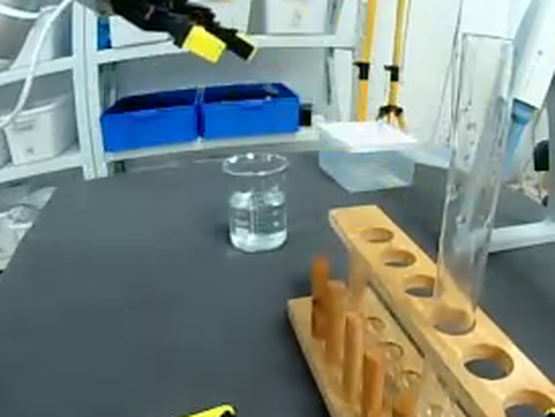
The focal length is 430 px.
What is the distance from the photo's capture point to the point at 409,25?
2284 millimetres

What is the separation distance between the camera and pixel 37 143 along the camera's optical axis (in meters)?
1.674

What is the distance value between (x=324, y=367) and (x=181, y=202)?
36.0 cm

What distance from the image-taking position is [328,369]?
251mm

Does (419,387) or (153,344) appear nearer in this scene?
(419,387)

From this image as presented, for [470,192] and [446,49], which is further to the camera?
[446,49]

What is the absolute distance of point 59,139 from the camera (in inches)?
69.69

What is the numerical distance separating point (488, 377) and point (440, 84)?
2525 mm

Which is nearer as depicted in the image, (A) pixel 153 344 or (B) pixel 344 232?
(B) pixel 344 232

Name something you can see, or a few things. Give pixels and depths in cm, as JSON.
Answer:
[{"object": "tube", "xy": [470, 186], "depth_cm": 14.8}]

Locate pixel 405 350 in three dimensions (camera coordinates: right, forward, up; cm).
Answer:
(8.1, 25.7, -9.2)

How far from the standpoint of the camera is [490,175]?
144 millimetres

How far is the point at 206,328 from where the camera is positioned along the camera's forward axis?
320 millimetres

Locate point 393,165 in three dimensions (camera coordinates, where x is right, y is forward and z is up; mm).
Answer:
(153, 561, 59)

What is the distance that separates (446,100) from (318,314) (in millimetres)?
2557

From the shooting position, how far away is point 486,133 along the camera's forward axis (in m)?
0.137

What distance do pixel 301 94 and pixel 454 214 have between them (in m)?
2.298

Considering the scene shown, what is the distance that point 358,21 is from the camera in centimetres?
169.6
